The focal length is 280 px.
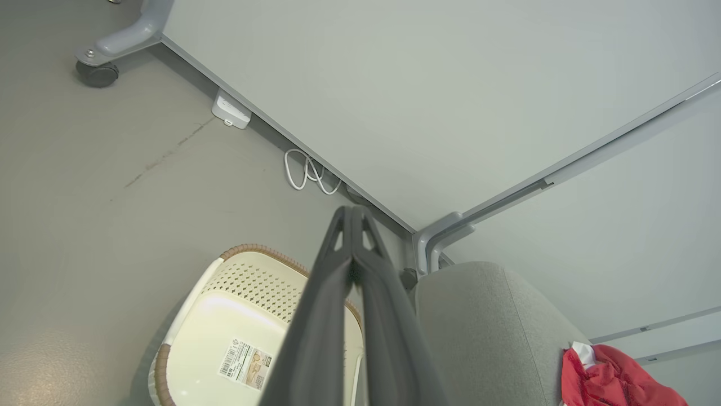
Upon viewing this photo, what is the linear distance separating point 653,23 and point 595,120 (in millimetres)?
221

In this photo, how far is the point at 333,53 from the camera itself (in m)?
0.619

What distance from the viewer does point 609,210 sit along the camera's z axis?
830mm

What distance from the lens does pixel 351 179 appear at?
33.69 inches

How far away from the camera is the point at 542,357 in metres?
0.474

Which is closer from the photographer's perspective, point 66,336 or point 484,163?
point 66,336

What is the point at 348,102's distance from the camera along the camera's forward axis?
2.269ft

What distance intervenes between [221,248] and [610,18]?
0.904 meters

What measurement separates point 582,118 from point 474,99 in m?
0.276

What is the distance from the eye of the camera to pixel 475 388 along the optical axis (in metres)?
0.474

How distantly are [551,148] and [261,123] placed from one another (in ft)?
2.675

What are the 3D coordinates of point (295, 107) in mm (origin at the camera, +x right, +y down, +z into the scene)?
(-171, -228, 712)

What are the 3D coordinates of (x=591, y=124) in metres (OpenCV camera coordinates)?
(0.573, -0.177, 0.668)

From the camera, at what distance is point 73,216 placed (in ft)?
1.308

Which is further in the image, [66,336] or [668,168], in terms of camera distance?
[668,168]

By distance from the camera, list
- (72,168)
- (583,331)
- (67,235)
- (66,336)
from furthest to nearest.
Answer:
1. (583,331)
2. (72,168)
3. (67,235)
4. (66,336)

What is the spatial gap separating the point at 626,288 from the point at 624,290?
0.058 feet

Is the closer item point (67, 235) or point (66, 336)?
point (66, 336)

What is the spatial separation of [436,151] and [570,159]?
368 mm

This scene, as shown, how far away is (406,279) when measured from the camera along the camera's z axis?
0.890 meters

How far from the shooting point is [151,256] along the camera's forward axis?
1.470 feet

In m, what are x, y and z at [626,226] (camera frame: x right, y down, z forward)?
(0.862, 0.103, 0.864)

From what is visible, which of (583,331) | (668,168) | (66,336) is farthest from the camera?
(583,331)
